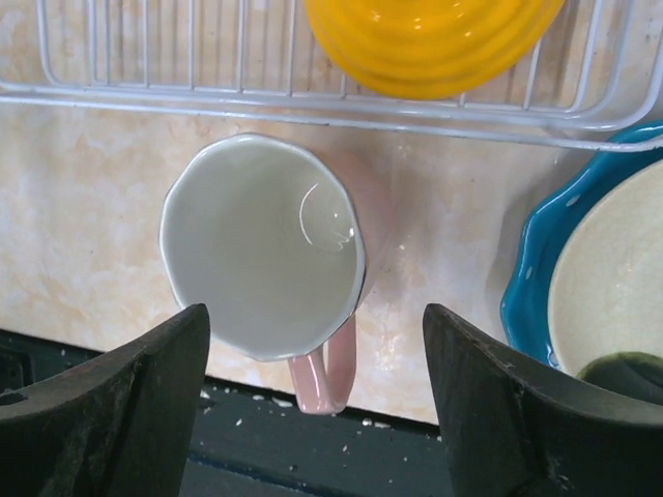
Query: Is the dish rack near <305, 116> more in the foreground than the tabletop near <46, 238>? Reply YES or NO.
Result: YES.
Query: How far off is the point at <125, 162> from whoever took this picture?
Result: 30.5 centimeters.
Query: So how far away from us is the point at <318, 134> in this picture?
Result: 26.4 centimeters.
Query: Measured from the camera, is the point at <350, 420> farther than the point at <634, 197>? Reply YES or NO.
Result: YES.
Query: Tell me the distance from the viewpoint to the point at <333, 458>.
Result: 29.6 centimeters.
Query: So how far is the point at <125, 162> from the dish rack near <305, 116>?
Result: 13.3 centimeters.
